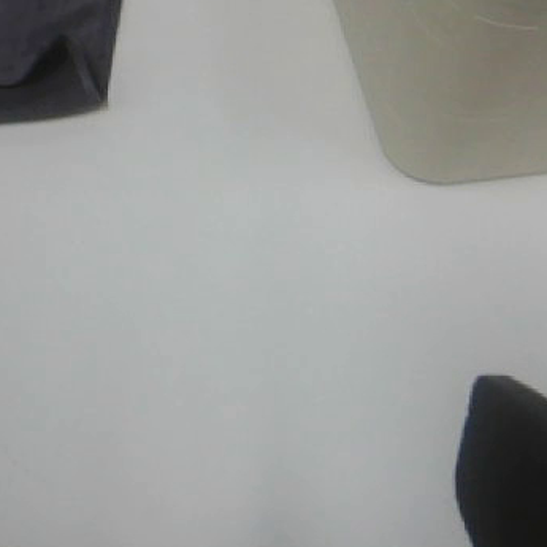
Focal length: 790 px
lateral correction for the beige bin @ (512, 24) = right
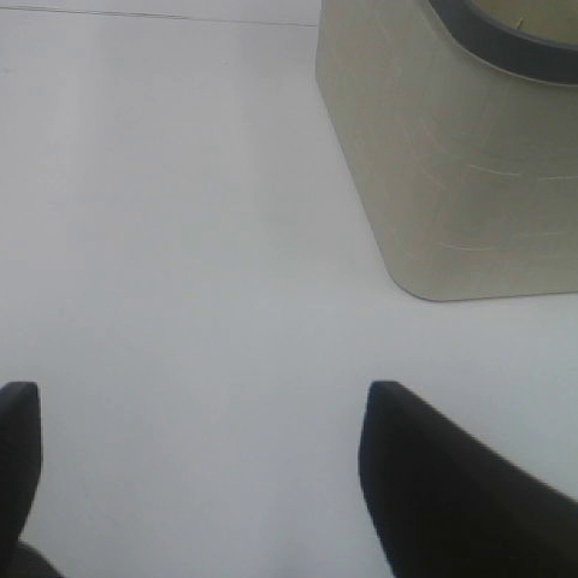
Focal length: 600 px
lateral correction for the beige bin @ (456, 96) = right
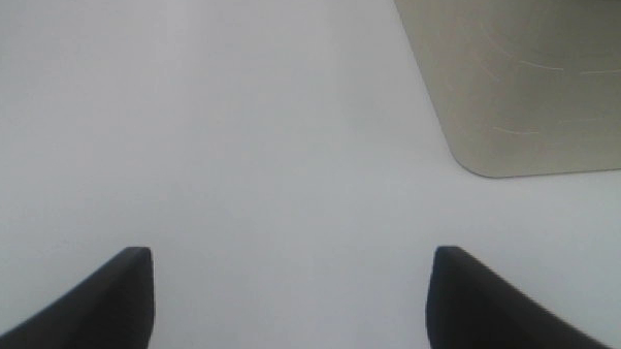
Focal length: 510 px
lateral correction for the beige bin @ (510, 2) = right
